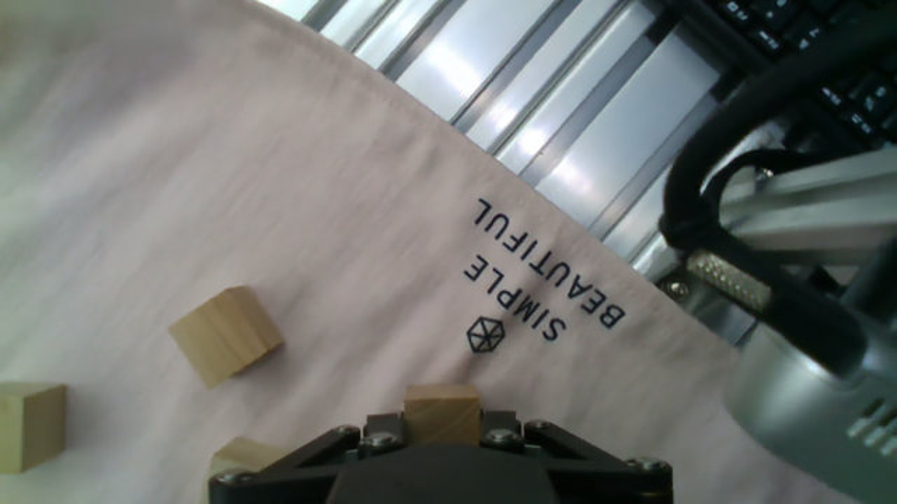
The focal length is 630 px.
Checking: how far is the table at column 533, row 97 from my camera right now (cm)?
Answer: Approx. 28.9 cm.
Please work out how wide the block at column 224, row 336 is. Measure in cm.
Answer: Approx. 3.6 cm.
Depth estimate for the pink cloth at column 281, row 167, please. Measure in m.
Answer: Approx. 0.282 m.
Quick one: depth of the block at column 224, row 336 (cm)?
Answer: Approx. 25.3 cm.
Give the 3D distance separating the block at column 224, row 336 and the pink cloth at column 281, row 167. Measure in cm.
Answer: Approx. 7.8 cm.
